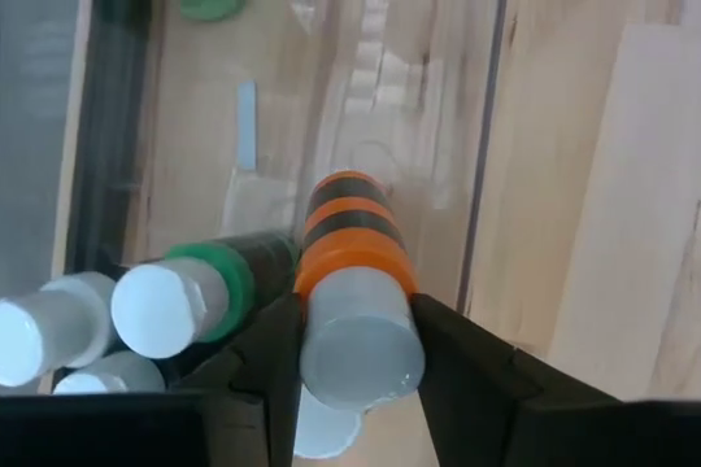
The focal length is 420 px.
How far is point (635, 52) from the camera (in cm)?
17.8
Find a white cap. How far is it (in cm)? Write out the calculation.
Pixel: (172, 291)
Edge pixels: (119, 335), (215, 268)
Size in pixels = sqrt((215 - 119)^2 + (335 - 268)^2) = 117 px
Real size: about 3.1 cm
Distance = focal length * real size / size in pixels = 420 * 3.1 / 117 = 11.1 cm
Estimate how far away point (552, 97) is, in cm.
18.6
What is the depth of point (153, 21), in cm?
22.2
